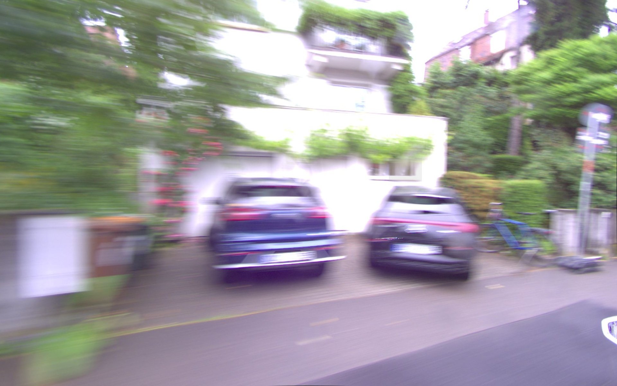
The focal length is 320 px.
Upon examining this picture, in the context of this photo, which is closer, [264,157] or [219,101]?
[219,101]

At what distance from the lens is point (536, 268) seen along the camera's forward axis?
5.91m

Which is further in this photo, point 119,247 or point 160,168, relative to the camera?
point 160,168

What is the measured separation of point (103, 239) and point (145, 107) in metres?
1.58

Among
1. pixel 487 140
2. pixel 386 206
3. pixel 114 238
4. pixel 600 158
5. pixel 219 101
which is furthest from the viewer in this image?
pixel 487 140

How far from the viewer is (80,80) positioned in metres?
3.01

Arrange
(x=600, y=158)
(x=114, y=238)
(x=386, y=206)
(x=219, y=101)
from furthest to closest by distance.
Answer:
(x=600, y=158)
(x=386, y=206)
(x=114, y=238)
(x=219, y=101)

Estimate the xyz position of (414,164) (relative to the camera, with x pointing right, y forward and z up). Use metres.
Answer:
(3.21, 9.81, 0.91)

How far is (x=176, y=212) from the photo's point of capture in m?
8.16

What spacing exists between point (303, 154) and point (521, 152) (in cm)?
1005

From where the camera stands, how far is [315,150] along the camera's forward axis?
8830mm

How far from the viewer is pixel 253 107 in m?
3.71

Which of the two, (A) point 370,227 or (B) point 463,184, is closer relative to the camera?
(A) point 370,227

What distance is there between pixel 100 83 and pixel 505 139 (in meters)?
14.0

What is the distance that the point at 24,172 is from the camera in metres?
5.94

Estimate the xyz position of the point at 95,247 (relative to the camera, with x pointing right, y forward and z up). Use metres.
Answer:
(-2.42, 3.55, -0.56)

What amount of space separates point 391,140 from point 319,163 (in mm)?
2253

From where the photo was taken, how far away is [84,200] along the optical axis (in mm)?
5876

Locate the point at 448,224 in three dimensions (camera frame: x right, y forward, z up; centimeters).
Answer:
(199, 458, -40)

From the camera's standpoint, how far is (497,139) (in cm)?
1284

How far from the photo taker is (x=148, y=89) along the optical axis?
2.65 metres

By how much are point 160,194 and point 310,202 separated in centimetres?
516

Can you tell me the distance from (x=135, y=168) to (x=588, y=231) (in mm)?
11001
